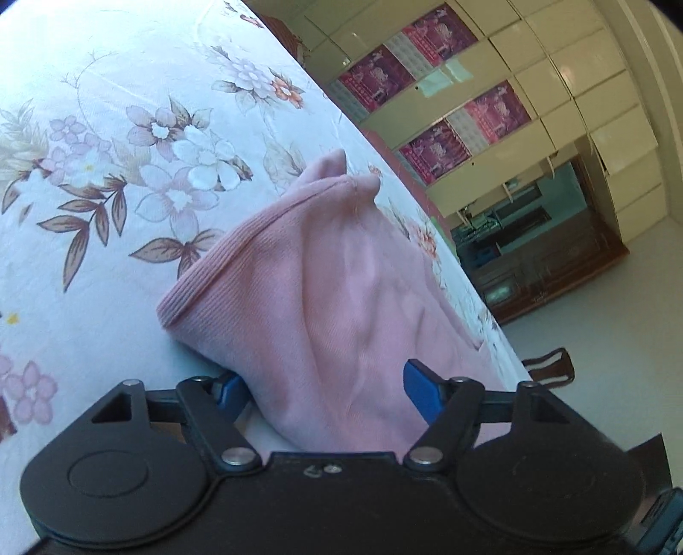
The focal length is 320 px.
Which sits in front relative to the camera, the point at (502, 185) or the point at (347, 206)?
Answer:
the point at (347, 206)
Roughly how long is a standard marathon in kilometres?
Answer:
A standard marathon is about 42 kilometres long.
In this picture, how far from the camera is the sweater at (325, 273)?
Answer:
20.2 cm
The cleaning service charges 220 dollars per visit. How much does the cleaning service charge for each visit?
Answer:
It charges 220 dollars per visit.
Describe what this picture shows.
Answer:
A black gripper with blue pads is held over a pink knit garment lying on a white flowered cover, with pale cabinets in the background.
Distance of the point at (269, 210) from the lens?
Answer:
16.3 cm
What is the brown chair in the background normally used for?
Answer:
Sitting on
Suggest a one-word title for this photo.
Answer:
Clothing
